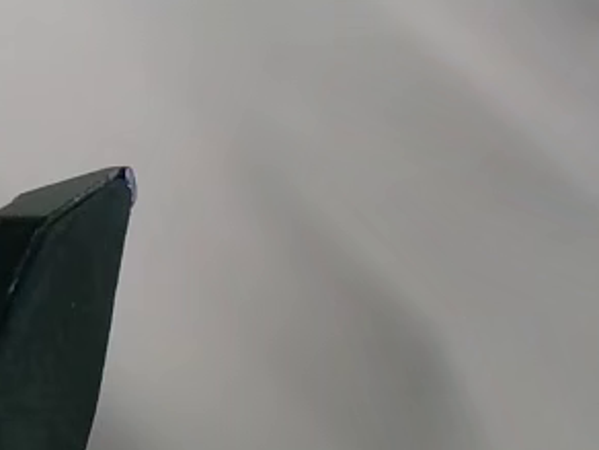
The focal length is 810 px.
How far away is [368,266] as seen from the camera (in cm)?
16.6

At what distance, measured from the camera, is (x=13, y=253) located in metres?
0.074

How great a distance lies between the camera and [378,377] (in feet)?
0.486

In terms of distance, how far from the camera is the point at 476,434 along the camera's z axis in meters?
0.144

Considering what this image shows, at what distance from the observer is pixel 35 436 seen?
73 mm

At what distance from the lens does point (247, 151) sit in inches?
7.11

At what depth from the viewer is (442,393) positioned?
0.149 meters

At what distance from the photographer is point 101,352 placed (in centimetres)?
9.2
